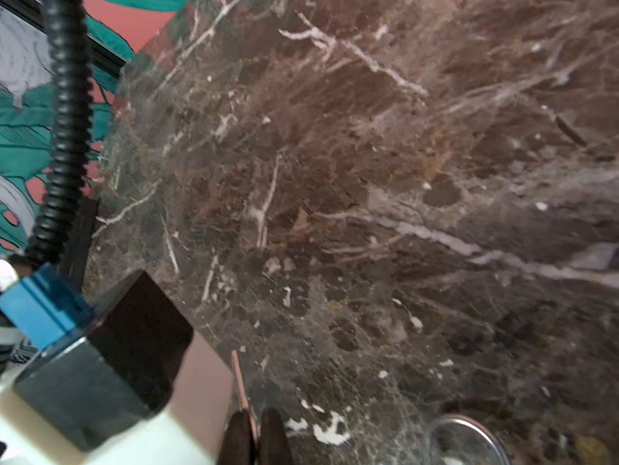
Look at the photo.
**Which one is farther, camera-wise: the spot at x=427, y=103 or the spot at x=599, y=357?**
The spot at x=427, y=103

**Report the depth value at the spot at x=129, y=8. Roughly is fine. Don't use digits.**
Fifty-two centimetres

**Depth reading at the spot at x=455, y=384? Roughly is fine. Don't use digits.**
Fifteen centimetres

